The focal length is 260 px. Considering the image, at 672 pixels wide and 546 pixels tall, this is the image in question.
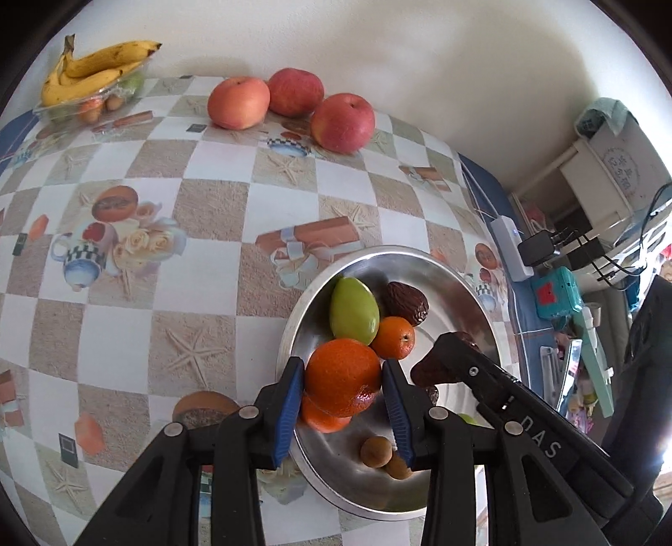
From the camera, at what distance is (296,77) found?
0.746 ft

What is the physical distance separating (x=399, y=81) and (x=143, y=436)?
54.3 centimetres

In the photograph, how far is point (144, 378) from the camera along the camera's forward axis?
0.434 ft

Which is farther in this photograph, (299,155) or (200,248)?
(299,155)

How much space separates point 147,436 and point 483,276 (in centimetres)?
38.8

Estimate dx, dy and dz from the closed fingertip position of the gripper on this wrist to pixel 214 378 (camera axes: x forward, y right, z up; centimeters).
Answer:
(2.5, -8.6, -2.2)

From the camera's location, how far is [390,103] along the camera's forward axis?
353 millimetres

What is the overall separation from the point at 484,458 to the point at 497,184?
0.62 m

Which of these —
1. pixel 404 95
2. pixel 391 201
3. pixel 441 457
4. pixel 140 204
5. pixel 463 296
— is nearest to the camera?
pixel 441 457

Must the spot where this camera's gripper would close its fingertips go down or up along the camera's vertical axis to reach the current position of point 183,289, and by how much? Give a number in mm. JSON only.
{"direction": "up", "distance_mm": 39}

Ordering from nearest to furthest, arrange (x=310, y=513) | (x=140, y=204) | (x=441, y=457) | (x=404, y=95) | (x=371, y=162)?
(x=441, y=457) → (x=310, y=513) → (x=140, y=204) → (x=371, y=162) → (x=404, y=95)

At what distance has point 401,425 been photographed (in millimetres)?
80

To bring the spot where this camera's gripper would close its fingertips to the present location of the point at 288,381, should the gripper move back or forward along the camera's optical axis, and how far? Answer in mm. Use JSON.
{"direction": "back", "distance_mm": 33}

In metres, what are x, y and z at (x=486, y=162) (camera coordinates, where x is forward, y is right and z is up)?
(0.468, 0.335, 0.306)

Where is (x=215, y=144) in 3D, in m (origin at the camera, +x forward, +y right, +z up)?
(0.212, -0.130, 0.157)

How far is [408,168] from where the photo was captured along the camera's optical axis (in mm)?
338

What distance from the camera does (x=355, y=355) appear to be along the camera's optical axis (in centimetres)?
11.4

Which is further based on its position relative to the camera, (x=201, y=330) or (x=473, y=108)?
(x=473, y=108)

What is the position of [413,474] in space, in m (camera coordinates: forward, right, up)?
(0.182, 0.064, -0.158)

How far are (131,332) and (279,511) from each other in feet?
0.55

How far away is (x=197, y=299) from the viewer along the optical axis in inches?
6.60

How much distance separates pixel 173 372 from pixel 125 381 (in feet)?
0.13

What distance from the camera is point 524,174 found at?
47.0cm

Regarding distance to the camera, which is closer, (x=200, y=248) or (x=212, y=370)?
(x=212, y=370)

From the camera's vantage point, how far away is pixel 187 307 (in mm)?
163

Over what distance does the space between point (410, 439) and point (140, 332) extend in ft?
0.59

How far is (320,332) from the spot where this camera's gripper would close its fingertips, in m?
0.06
